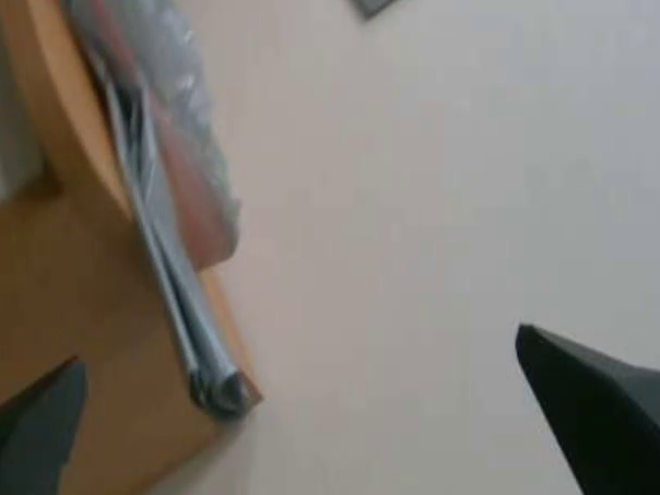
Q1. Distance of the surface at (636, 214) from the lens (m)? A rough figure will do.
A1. 0.52 meters

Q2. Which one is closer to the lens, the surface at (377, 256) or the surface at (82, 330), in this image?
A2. The surface at (82, 330)

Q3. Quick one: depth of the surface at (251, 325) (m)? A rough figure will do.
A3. 0.52 meters

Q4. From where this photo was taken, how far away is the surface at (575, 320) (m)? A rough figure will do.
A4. 0.49 meters

